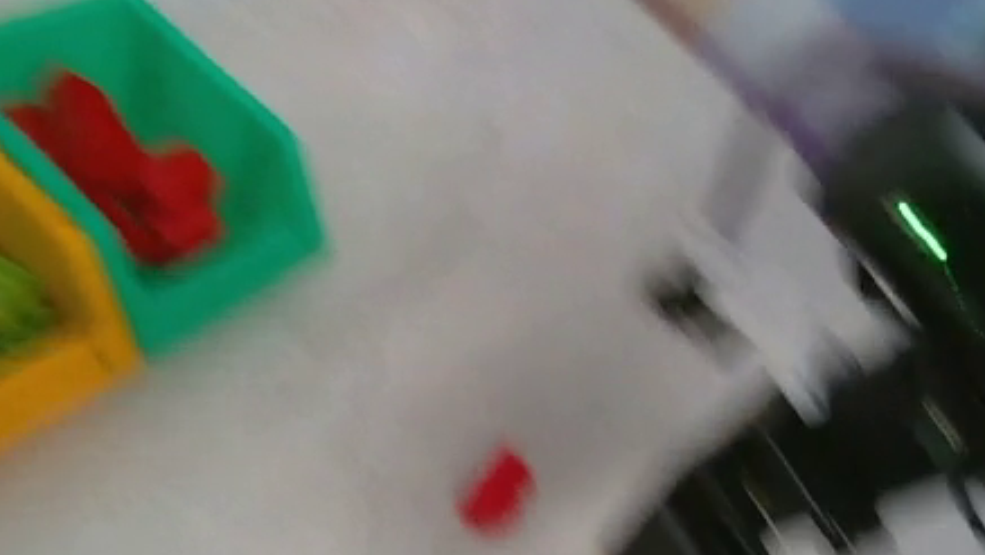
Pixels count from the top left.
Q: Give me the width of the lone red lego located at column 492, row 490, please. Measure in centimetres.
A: Looks like 3.0 cm.
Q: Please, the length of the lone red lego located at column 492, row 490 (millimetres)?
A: I'd put the lone red lego located at column 492, row 490 at 44 mm.
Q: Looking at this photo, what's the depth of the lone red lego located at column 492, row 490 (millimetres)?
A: Roughly 430 mm.
